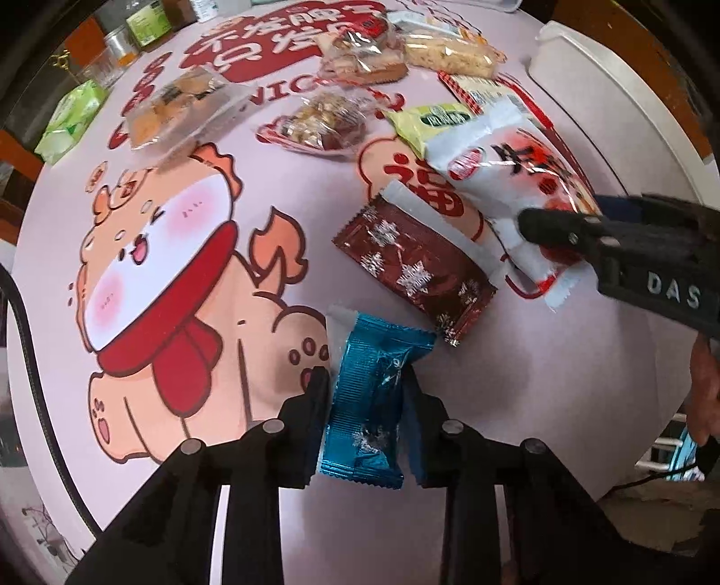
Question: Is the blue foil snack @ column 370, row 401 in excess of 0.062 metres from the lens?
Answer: Yes.

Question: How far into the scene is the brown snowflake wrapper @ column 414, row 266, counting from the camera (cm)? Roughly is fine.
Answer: 13 centimetres.

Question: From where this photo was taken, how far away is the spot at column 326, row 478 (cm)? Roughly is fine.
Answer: 12 centimetres.

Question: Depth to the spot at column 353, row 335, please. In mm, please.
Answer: 108 millimetres.

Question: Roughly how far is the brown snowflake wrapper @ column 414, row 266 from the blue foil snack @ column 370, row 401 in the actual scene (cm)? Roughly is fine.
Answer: 7 centimetres.

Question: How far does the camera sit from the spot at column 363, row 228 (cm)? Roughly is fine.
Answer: 14 centimetres.

